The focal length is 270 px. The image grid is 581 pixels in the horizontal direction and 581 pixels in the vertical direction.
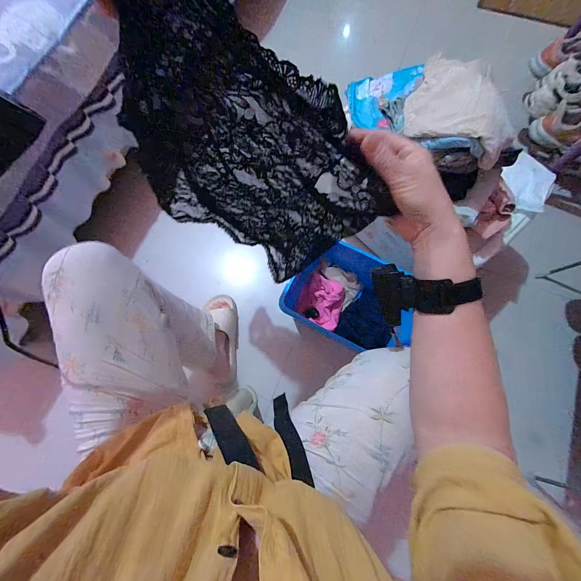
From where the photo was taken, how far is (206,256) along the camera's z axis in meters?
1.013

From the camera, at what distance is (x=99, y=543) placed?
0.518ft

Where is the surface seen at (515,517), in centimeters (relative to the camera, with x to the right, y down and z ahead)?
(15.5, 15.7, 18.7)

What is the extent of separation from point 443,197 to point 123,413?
0.484 meters

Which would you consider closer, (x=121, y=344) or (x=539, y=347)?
(x=121, y=344)

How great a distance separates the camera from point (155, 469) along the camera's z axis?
0.234 meters

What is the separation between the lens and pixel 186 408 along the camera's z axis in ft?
1.169

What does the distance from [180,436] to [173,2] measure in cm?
41.6

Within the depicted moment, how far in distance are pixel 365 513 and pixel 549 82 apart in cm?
123.2

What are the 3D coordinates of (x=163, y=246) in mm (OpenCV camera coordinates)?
(-428, -149, 908)

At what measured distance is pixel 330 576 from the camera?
0.654ft

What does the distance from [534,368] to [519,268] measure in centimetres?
36.1

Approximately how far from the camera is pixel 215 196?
405mm

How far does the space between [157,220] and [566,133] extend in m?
1.239

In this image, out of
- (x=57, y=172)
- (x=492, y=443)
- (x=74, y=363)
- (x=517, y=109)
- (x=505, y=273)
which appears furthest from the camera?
(x=517, y=109)

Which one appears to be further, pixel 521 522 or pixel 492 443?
pixel 492 443

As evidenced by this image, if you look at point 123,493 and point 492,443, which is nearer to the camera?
point 123,493

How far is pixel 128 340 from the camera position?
1.276 feet

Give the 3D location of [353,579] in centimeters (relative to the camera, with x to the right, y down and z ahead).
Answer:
(4.7, 21.7, 20.3)

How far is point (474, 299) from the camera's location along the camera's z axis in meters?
0.266

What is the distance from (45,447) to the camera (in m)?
0.726

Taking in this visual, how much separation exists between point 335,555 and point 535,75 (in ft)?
4.552

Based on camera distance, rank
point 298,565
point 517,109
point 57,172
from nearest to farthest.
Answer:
point 298,565, point 57,172, point 517,109
